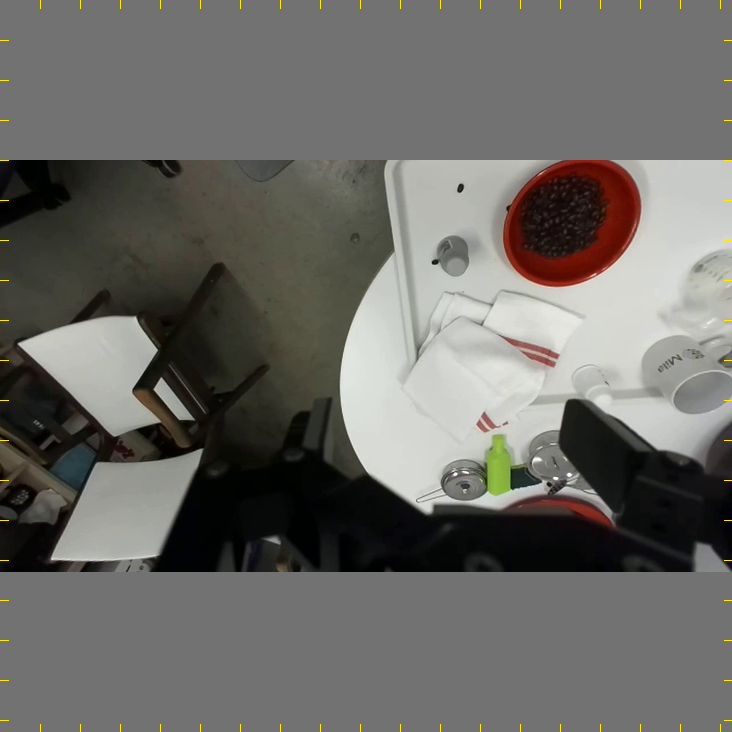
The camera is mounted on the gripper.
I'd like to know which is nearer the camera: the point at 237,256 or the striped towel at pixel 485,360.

The striped towel at pixel 485,360

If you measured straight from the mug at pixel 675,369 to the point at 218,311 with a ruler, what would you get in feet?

4.7 feet

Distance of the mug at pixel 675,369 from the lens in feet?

2.0 feet

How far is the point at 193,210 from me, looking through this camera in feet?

4.6 feet

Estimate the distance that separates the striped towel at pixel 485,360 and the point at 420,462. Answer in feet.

1.1 feet

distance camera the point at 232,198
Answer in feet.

4.5 feet

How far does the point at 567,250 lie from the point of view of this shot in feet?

1.9 feet

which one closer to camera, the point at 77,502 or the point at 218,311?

The point at 77,502

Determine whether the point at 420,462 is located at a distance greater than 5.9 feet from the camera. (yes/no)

No

